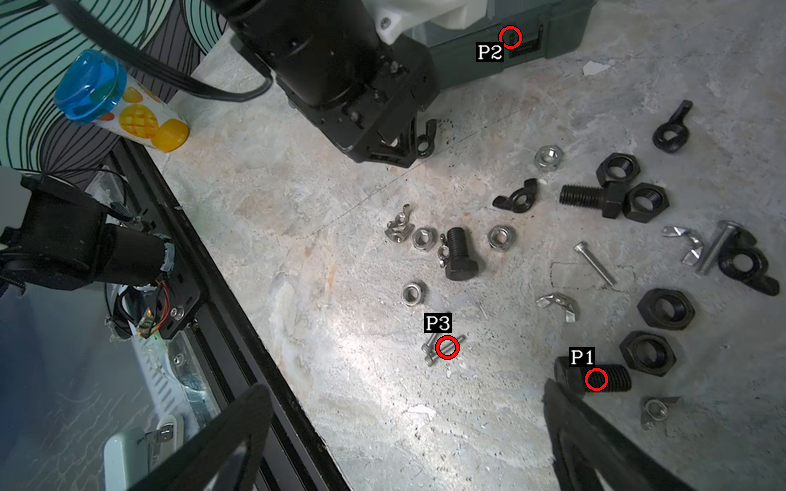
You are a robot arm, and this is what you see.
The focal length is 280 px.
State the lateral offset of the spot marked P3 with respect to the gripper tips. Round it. Right 4 cm.
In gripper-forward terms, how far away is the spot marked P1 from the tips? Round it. 6 cm.
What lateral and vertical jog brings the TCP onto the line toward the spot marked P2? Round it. Right 10 cm, up 13 cm.
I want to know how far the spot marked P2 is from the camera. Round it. 24 cm.
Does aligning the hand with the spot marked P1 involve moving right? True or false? True.
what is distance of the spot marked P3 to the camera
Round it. 23 cm.
